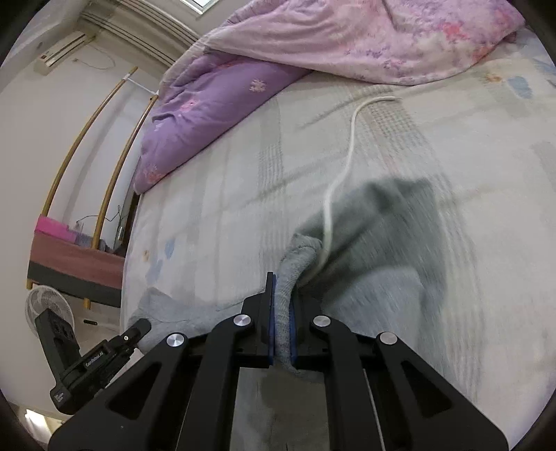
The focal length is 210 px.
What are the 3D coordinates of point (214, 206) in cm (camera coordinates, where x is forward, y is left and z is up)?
(42.4, 12.9, 3.9)

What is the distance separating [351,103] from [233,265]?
1.089 feet

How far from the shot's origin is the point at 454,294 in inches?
5.87

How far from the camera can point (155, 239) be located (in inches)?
22.18

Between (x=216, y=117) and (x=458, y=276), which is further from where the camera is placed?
(x=216, y=117)

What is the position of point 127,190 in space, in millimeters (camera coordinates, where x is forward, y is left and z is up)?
(1591, 1376, 321)

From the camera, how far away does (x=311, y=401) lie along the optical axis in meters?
0.191

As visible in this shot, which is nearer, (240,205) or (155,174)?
(240,205)

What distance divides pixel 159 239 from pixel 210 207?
240 mm

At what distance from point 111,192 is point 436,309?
5.783 ft

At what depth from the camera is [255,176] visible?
378mm

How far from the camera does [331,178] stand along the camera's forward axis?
0.281m

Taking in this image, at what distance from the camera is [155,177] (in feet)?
2.170

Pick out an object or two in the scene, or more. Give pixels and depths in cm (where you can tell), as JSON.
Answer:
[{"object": "white drawstring", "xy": [342, 173], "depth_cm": 27.3}, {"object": "fan", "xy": [49, 305]}, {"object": "low bench", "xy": [70, 260]}]

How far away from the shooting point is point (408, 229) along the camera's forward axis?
0.179 m

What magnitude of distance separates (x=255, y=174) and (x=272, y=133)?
0.094 meters

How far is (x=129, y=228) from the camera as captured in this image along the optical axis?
1280 mm

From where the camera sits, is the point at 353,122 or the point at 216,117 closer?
the point at 353,122
